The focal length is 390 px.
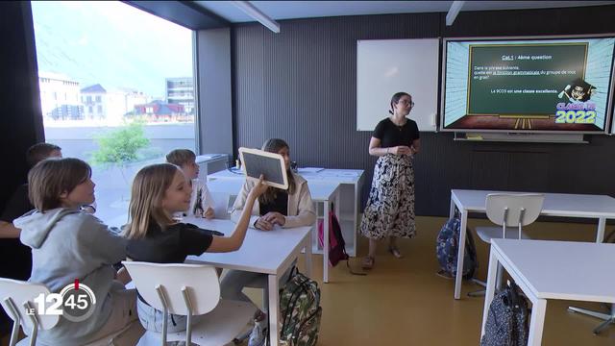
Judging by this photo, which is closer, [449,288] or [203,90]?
[449,288]

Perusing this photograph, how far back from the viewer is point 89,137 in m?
2.56

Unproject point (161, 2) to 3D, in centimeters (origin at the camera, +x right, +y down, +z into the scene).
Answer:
(-111, -130, 295)

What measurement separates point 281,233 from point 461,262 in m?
1.33

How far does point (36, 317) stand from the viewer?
1198mm

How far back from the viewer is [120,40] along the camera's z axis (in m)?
2.12

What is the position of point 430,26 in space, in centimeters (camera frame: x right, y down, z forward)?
(126, -150, 397)

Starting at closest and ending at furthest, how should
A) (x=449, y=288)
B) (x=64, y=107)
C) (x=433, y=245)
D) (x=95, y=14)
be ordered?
1. (x=95, y=14)
2. (x=64, y=107)
3. (x=449, y=288)
4. (x=433, y=245)

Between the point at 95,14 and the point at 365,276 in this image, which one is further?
the point at 365,276

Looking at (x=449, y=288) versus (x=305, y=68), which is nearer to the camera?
(x=449, y=288)

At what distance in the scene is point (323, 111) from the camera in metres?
4.36

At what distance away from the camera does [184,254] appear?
4.28 ft

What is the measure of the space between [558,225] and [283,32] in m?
3.57

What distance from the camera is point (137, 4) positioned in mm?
2738

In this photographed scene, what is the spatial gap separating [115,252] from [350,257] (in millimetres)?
2176

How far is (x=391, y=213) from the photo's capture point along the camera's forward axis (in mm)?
2902

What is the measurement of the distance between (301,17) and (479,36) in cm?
184

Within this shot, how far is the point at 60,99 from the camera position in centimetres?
219

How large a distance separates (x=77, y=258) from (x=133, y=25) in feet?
5.26

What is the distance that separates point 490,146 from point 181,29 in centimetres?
343

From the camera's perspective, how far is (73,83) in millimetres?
2266

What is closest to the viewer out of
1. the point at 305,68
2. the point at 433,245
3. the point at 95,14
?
the point at 95,14

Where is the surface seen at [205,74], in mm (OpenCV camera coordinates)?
(-1161, -1118, 4395)
